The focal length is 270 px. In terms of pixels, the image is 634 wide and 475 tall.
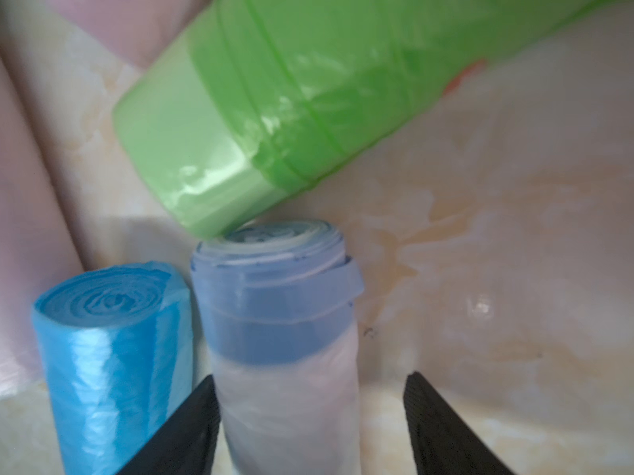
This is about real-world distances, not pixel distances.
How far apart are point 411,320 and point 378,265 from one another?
0.074 feet

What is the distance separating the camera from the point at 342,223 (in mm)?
95

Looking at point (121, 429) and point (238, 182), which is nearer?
point (238, 182)

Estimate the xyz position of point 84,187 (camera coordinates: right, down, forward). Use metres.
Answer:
(-0.105, -0.021, 0.117)

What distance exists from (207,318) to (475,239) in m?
0.084

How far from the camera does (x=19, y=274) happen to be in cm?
9.7

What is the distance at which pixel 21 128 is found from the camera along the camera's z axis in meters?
0.104

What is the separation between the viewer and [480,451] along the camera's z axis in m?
0.063

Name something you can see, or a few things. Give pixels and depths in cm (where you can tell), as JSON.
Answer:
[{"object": "blue band", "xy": [280, 337]}, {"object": "blue roll", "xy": [111, 350], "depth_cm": 8.5}]

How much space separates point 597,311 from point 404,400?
0.065 meters

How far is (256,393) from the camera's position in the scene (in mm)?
68

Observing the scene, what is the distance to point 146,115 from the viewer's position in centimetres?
5.7

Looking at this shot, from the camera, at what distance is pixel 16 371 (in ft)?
0.320

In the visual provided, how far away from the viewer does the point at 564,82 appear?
73 millimetres

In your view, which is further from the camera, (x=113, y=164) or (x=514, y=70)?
(x=113, y=164)

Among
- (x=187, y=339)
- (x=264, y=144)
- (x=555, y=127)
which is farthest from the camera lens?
(x=187, y=339)

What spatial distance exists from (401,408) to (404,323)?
3.7 centimetres

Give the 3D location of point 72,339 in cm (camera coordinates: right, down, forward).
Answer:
(-7.8, 3.0, 8.2)
